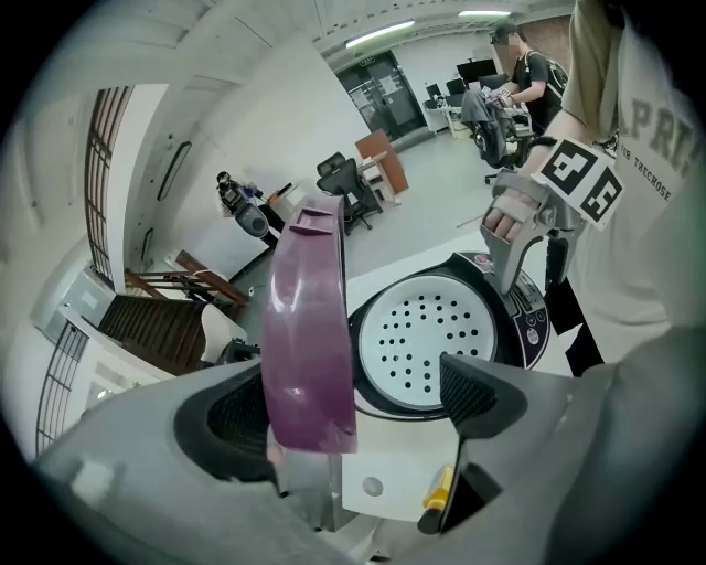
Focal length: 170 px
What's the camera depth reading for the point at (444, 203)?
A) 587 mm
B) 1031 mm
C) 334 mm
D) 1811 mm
D
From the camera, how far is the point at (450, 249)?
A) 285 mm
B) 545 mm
B
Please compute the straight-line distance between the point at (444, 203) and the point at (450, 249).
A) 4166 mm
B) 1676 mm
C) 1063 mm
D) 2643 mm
B
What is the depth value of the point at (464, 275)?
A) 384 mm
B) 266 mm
B
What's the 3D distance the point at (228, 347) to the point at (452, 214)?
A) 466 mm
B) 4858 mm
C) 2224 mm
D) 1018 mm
C
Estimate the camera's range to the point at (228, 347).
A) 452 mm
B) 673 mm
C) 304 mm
B
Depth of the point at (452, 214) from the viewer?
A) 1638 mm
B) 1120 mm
A
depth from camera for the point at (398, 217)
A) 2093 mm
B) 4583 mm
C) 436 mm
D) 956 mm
A
